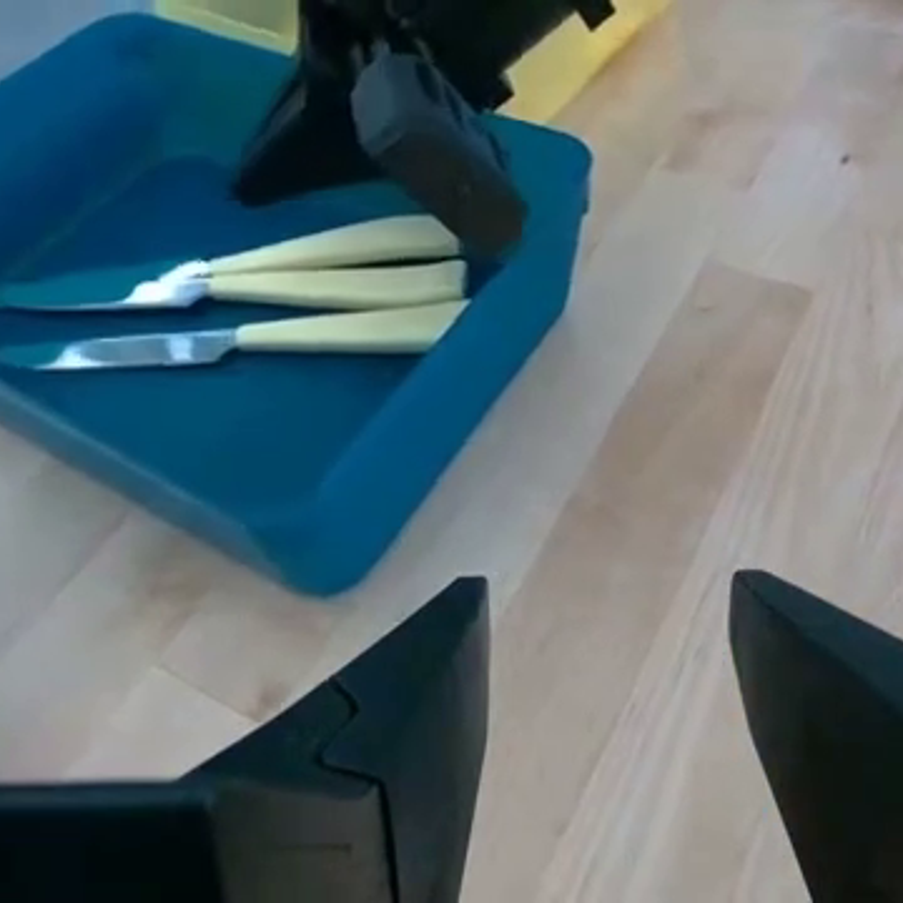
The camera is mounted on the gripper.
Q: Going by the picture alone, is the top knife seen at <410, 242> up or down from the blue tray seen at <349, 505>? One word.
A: Up
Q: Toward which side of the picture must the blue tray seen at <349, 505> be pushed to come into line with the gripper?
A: Right
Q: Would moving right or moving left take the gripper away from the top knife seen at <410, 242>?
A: Right
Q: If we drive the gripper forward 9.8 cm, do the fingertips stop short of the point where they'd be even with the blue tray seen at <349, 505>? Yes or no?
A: Yes
